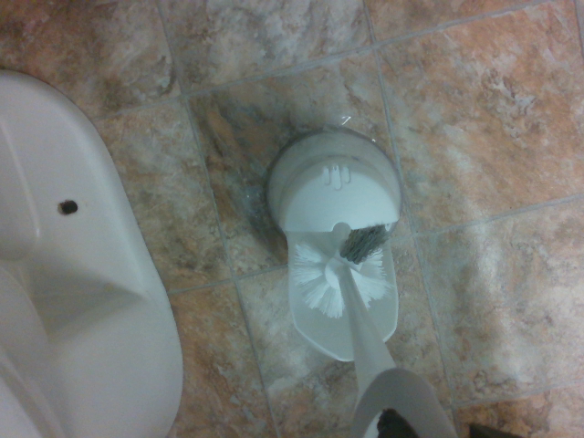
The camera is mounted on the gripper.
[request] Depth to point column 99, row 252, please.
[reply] 582 millimeters
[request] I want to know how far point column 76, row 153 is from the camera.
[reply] 566 millimeters
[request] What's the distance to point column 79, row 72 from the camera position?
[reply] 573 millimeters
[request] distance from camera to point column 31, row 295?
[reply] 590 millimeters
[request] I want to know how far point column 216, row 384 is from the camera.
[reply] 626 millimeters
